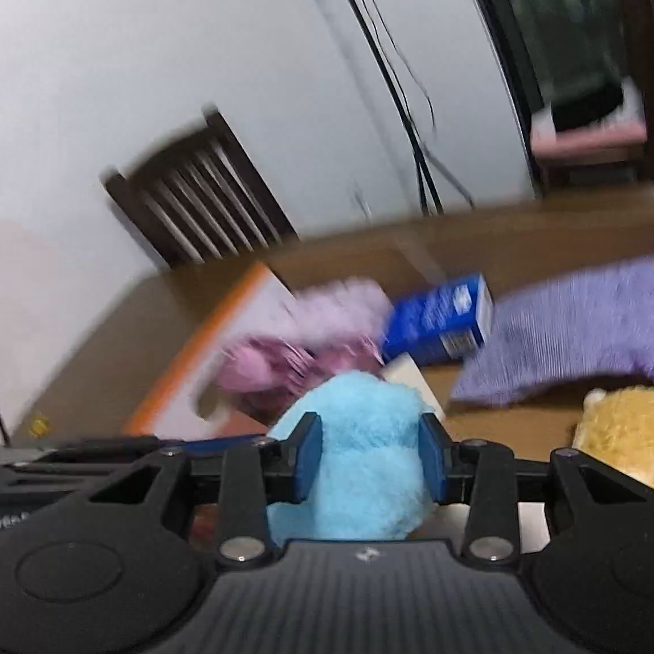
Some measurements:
Prompt: how far away is the lilac cloth @ (588, 323) from the camera in this shot
A: 3.9 in
B: 8.3 in
Response: B: 8.3 in

Prompt: how far away is the blue tissue pack @ (445, 323) from the camera in this shot
A: 10.4 in
B: 4.9 in
C: 1.1 in
D: 2.3 in
Response: A: 10.4 in

Prompt: How long is the blue tissue pack @ (445, 323) at its longest point?
A: 3.1 in
B: 1.4 in
Response: A: 3.1 in

Prompt: Distance from the blue tissue pack @ (445, 323) to the lilac cloth @ (588, 323)?
A: 3.6 in
B: 10.1 in
C: 2.1 in
D: 6.0 in
Response: A: 3.6 in

